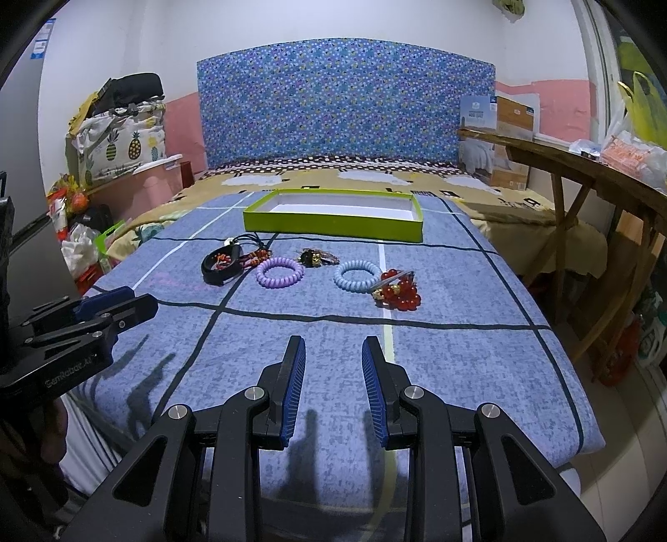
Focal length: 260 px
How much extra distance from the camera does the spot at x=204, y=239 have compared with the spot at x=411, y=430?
12.4 in

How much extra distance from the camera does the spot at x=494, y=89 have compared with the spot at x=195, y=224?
25.5 in

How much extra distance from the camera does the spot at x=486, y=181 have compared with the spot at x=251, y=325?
36.4 in

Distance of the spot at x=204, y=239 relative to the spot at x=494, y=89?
75.6 in

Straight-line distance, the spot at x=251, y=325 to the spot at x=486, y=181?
56.0 in

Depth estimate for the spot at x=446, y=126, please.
51.3 in

